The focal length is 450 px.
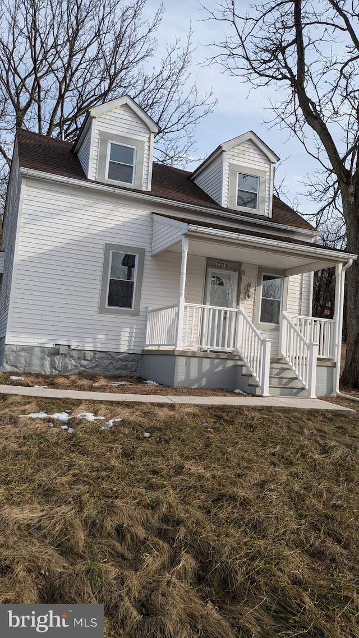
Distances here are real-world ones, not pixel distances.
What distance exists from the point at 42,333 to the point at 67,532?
21.9 ft

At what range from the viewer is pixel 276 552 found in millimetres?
3203

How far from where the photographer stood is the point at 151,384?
8859 millimetres

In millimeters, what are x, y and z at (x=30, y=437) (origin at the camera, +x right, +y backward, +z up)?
(-1570, -4699, -1246)

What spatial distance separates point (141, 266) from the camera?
407 inches

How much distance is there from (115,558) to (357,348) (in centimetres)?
976

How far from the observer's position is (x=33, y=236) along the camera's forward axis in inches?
372

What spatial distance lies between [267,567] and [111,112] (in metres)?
10.2

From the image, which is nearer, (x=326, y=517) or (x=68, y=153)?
(x=326, y=517)

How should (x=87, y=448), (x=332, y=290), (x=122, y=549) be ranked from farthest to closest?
(x=332, y=290) → (x=87, y=448) → (x=122, y=549)

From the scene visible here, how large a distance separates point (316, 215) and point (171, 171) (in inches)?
196

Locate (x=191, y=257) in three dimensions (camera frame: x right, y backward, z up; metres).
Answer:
(0.29, -10.71, 1.47)

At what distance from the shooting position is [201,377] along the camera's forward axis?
877 centimetres

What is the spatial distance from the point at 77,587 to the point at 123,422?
267 centimetres

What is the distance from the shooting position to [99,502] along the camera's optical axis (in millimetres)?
3635

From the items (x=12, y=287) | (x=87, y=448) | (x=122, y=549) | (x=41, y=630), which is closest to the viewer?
(x=41, y=630)

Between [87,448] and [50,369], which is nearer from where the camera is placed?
[87,448]

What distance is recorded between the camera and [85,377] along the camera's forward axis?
30.8 ft

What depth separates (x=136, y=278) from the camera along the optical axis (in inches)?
406

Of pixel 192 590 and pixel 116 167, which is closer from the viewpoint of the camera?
pixel 192 590

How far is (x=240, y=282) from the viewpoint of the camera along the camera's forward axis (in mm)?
11219

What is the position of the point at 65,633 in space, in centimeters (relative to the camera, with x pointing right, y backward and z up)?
(-63, -247, -174)

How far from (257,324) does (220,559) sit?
8493mm
